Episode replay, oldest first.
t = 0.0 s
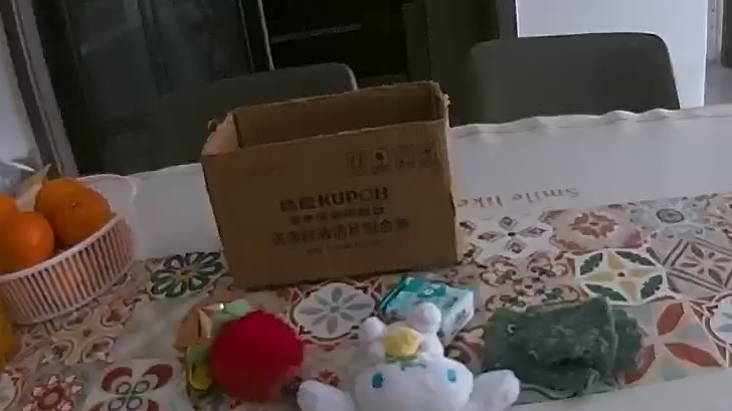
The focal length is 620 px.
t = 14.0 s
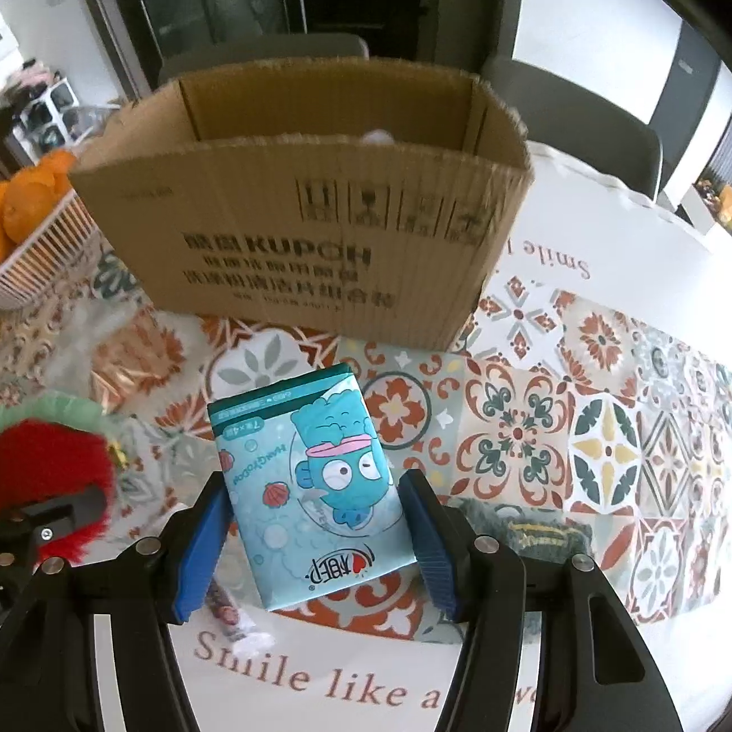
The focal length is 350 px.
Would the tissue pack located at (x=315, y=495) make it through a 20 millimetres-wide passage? No
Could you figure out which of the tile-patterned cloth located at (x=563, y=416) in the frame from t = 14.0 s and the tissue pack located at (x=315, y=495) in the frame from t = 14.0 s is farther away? The tile-patterned cloth
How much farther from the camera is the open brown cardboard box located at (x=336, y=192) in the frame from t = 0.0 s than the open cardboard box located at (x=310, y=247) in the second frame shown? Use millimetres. 398 millimetres
